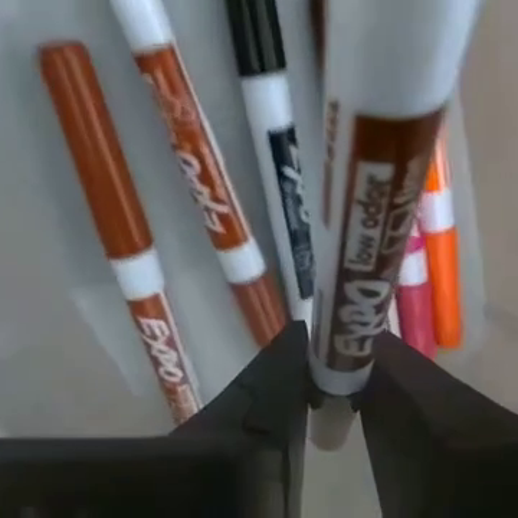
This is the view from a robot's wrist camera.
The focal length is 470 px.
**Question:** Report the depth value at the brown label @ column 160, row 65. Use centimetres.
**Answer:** Estimated at 9.8 centimetres.

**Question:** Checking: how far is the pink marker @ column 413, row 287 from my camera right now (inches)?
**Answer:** Close to 5.8 inches.

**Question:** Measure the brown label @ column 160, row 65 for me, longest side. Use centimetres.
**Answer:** About 4.7 centimetres, I think.

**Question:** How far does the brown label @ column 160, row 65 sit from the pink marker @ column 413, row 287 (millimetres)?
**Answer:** Around 96 millimetres.

